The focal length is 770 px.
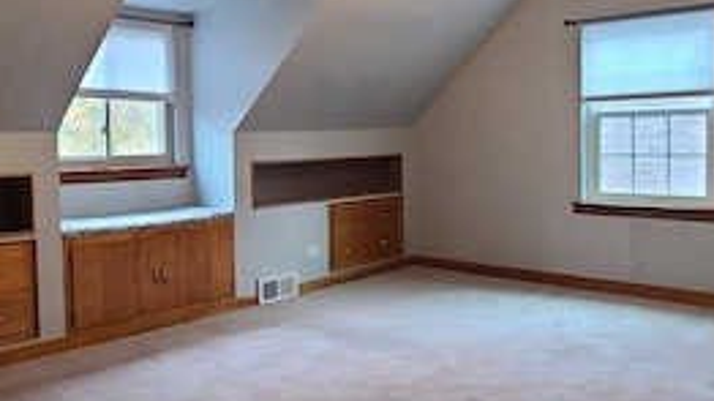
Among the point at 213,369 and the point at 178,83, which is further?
the point at 178,83

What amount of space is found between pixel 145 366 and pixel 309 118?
233 cm

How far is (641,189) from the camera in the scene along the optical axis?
5.33 metres

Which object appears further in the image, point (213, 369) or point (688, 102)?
point (688, 102)

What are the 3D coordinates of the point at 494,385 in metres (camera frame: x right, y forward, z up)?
(0.66, 3.64, -0.86)

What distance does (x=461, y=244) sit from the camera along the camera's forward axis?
6375mm

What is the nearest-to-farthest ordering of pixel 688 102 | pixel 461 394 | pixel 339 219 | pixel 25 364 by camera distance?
1. pixel 461 394
2. pixel 25 364
3. pixel 688 102
4. pixel 339 219

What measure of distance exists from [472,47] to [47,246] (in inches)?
135

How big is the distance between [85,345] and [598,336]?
293 cm

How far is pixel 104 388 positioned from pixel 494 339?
2.08 metres

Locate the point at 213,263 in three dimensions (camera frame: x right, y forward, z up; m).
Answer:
(-0.94, 5.19, -0.41)

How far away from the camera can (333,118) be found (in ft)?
19.4

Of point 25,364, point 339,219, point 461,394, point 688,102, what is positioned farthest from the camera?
point 339,219

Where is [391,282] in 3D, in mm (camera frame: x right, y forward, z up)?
(281, 6071, -630)

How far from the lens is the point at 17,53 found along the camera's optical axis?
373 cm

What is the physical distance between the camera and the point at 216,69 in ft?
17.7

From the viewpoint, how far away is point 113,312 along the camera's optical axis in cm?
466

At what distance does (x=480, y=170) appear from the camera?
244 inches

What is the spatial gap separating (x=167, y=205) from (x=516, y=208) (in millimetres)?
2634

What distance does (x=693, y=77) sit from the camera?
16.3 feet

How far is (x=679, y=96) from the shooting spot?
5.03 meters

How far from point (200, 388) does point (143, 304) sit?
4.05 feet

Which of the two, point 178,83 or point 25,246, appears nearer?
point 25,246
